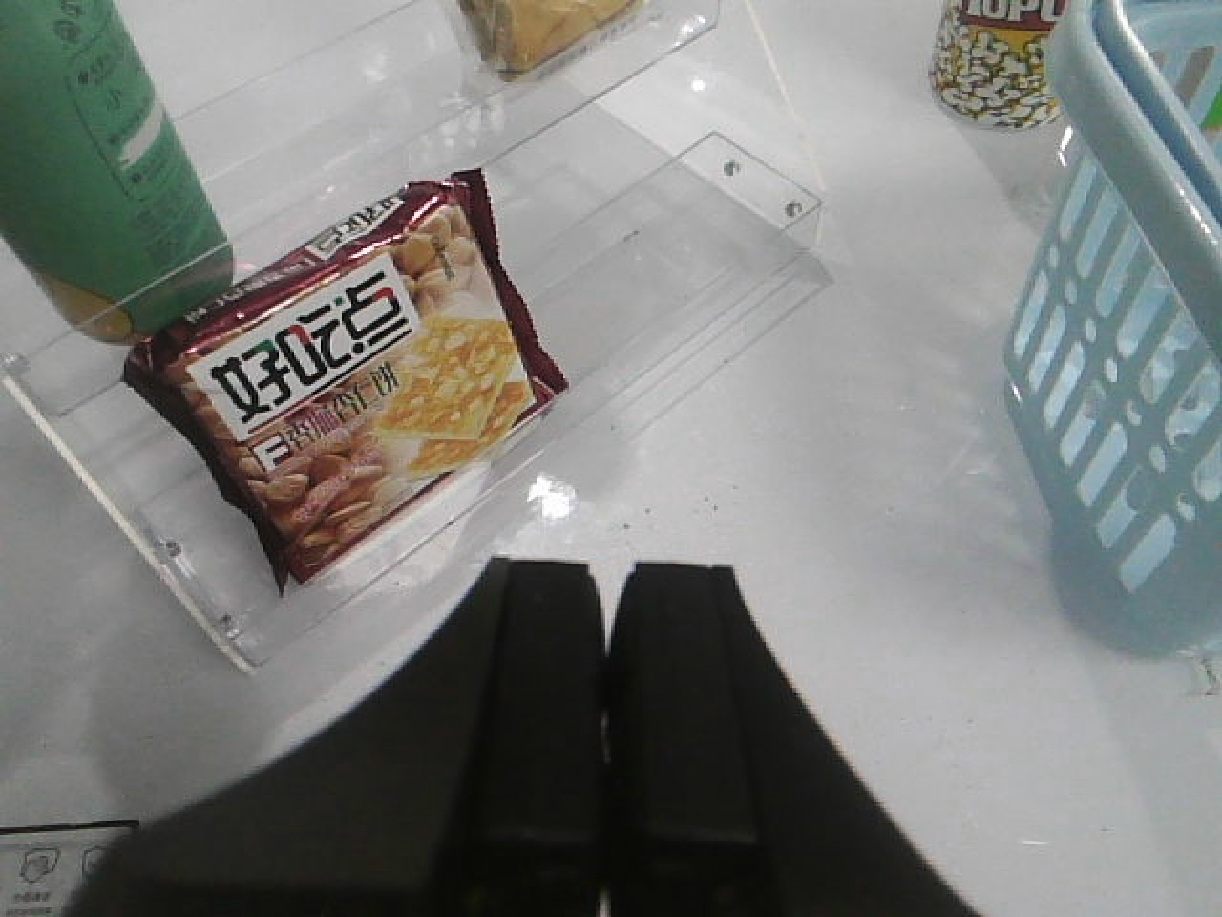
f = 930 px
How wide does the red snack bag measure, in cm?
roughly 13.5 centimetres
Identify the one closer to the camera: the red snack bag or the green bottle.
the green bottle
